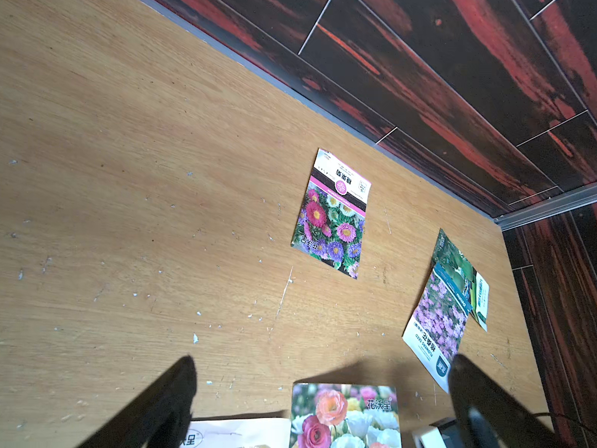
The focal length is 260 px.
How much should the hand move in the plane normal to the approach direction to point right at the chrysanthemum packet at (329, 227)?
1.9 centimetres right and 8.9 centimetres down.
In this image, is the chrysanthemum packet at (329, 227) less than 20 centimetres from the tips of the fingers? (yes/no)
No.
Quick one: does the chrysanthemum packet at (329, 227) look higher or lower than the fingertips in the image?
Higher.
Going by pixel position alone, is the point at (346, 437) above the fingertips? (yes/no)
No.
